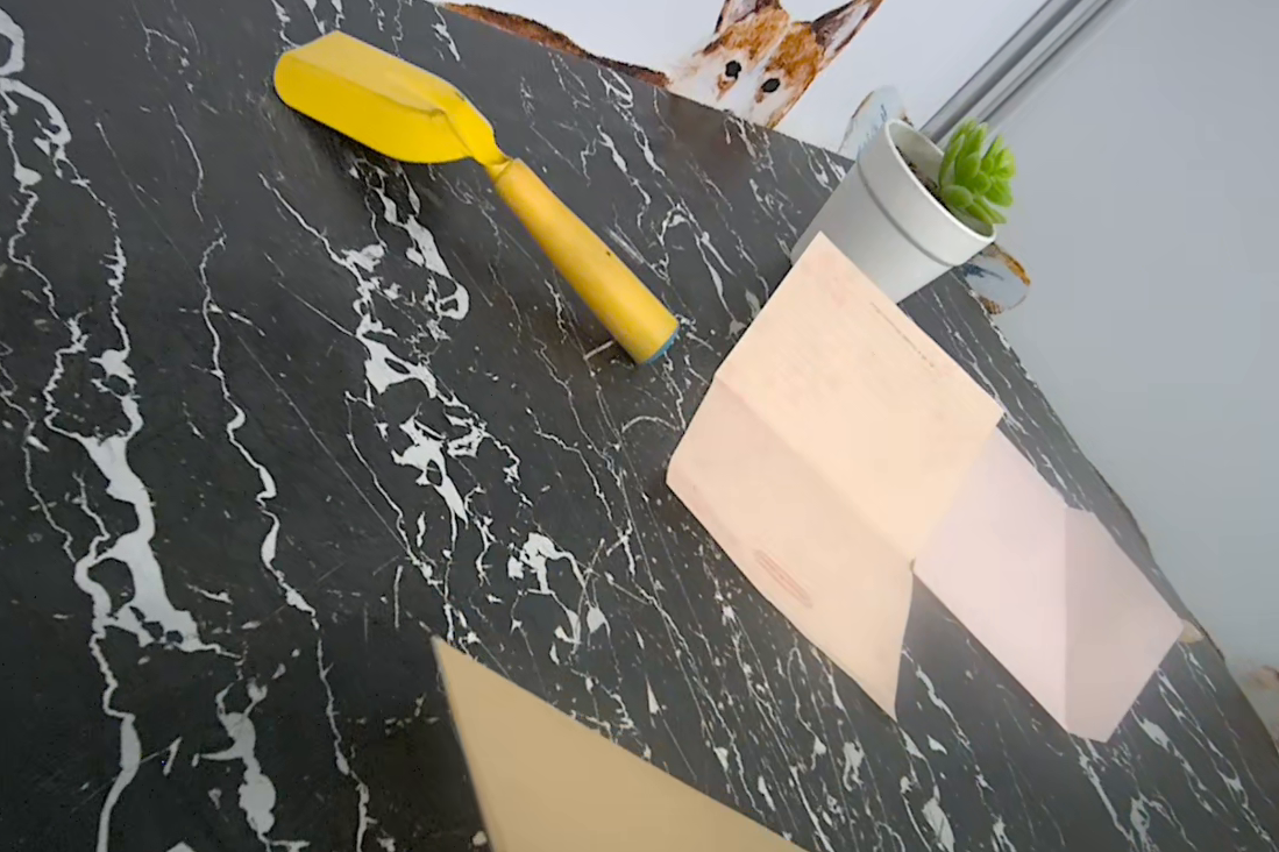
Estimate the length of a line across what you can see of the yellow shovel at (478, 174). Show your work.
Physical size ~ 19.0 cm
Edge pixels: (302, 45), (675, 319)
Size in pixels = sqrt((675 - 302)**2 + (319 - 45)**2) = 463 px
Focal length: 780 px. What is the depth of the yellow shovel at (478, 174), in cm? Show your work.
Distance = focal length * physical size / size in pixels = 780 * 19.0 / 463 = 32.0 cm
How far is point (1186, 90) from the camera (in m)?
0.596
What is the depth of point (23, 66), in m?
0.262
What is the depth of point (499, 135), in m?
0.399
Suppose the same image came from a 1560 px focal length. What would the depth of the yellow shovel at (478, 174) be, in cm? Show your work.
Distance = focal length * physical size / size in pixels = 1560 * 19.0 / 463 = 64.0 cm
